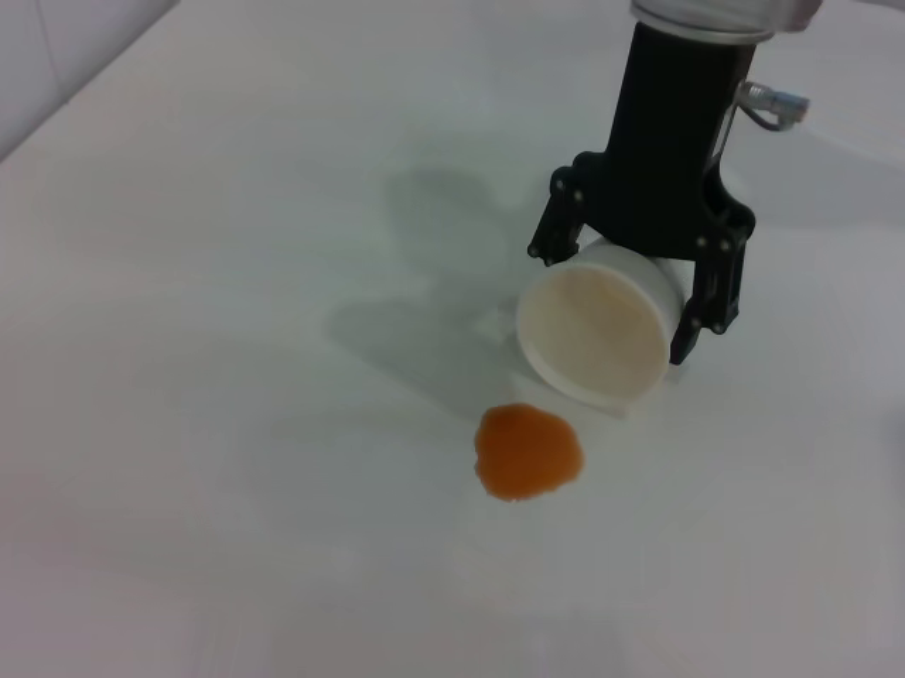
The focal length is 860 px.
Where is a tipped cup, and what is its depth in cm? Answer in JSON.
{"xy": [594, 329], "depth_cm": 40.2}
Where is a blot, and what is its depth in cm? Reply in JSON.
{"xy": [526, 449], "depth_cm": 38.5}
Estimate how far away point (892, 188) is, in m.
0.563
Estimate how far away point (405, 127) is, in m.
0.567
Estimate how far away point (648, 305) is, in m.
0.379
